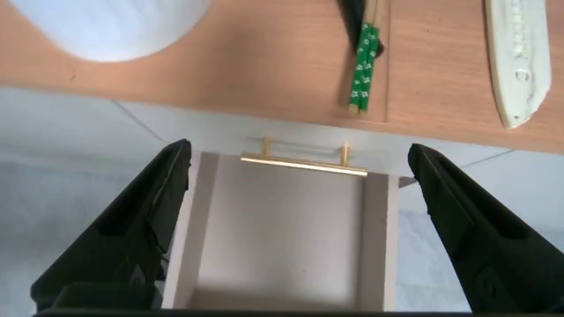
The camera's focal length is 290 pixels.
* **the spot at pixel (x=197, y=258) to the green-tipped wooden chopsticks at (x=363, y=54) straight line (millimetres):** 480
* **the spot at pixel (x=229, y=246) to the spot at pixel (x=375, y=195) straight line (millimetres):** 308
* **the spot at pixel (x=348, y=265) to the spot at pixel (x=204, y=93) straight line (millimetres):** 484
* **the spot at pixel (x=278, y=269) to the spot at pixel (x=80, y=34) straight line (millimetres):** 504
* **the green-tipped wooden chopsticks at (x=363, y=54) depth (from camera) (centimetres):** 22.4
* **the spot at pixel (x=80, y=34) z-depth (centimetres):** 20.8
